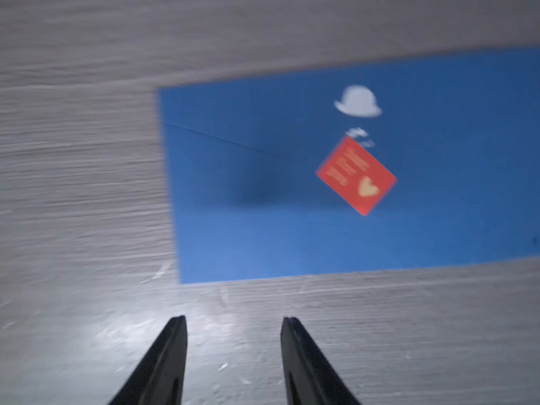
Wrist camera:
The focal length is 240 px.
remaining end effector advance to the blue envelope at pixel <242, 235>: 5.6 centimeters
the blue envelope at pixel <242, 235> in-plane TCP correction: left by 0.1 centimeters and up by 0.1 centimeters
